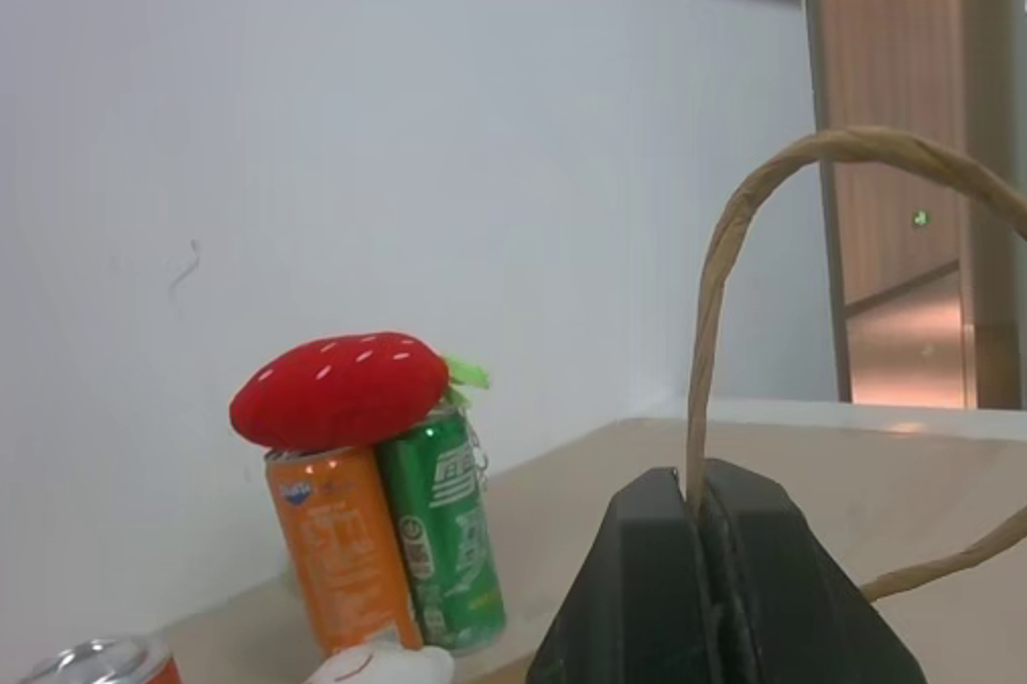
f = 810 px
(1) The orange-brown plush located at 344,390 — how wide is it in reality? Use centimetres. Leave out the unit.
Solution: 5.7
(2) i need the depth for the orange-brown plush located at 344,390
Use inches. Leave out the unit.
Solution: 16.0
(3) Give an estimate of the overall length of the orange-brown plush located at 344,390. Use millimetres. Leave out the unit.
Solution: 109
